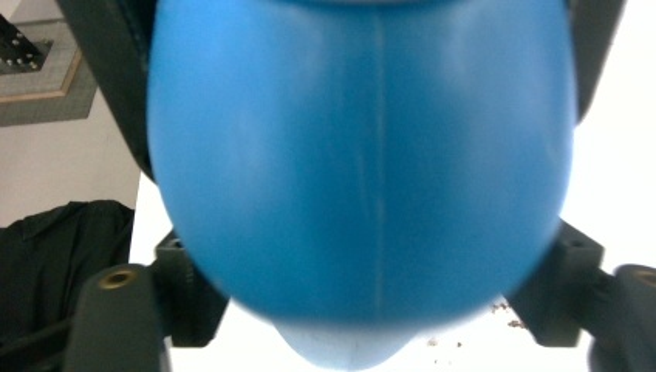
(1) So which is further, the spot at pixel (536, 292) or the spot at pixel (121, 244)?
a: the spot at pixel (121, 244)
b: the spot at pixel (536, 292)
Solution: a
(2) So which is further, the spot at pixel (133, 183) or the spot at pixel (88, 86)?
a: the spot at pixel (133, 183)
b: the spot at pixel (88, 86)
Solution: b
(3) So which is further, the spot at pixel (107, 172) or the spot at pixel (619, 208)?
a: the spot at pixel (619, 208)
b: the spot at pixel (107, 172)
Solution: b
